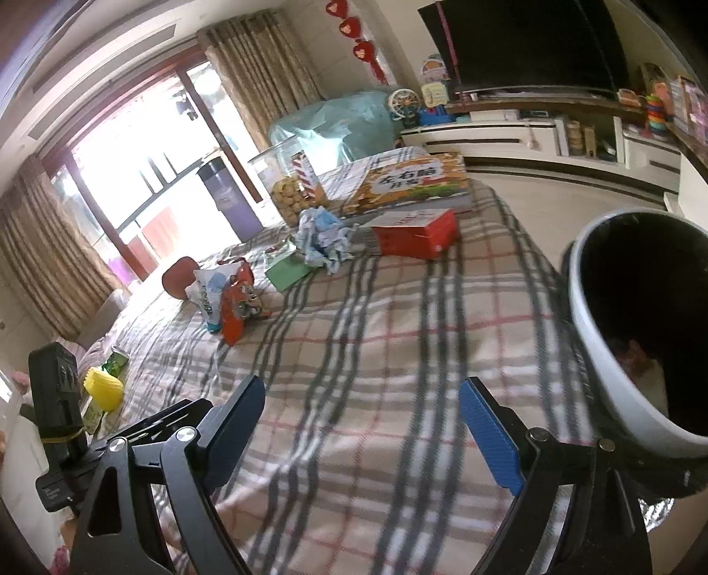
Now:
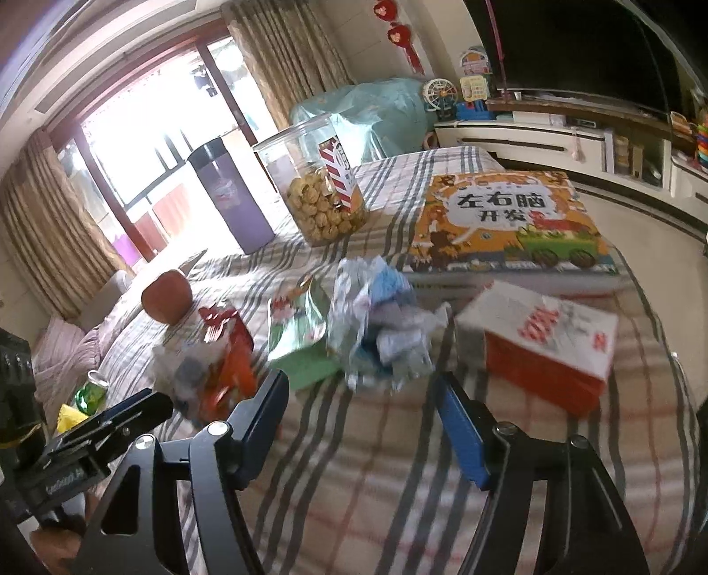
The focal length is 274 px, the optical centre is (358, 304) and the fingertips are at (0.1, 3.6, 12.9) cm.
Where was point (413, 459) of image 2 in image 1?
[342, 299]
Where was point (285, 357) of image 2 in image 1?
[274, 267]
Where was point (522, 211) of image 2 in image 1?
[418, 178]
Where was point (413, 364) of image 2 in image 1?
[338, 249]
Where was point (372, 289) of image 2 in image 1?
[316, 219]
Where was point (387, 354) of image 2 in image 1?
[324, 246]
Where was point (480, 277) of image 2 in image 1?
[379, 212]
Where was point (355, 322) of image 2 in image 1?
[307, 231]
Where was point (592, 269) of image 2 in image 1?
[450, 196]
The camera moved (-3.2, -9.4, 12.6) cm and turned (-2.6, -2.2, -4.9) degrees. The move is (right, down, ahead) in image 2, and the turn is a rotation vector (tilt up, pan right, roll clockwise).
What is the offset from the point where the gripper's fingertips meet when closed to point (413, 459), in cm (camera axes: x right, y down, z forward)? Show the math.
Match in image 1: (342, 299)
Lens distortion: too large to triangulate
Estimated depth ~ 11.9 cm
Right of the camera ~ 2.7 cm
Down from the camera ~ 7.7 cm
From the fingertips = (right, down, depth) - fingertips = (2.7, 7.7, 11.9) - (0.1, 3.6, 12.9) = (2.6, 4.1, -1.0) cm
Between the fingers? no
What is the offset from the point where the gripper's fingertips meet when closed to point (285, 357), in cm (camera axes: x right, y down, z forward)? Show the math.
Match in image 1: (274, 267)
Lens distortion: small
Corrected for the turn = (274, 267) rotated by (2.6, 2.2, 4.9) degrees = (289, 248)
Disparity in y = 248 - 357 = -109 px
Pixels from centre = 248 - 304 = -56 px
Depth = (focal length * move down - pixels from centre * move ahead) / disparity = (274 * (-9.4) - (-56) * 12.6) / (-109) = (-2575.6 - (-705.6)) / (-109) = -1870 / (-109) = 17.2 cm
Right of the camera ~ -4.8 cm
Down from the camera ~ 3.5 cm
From the fingertips = (right, down, depth) - fingertips = (-4.8, 3.5, 17.2) - (0.1, 3.6, 12.9) = (-4.9, -0.1, 4.3) cm
Between the fingers? no
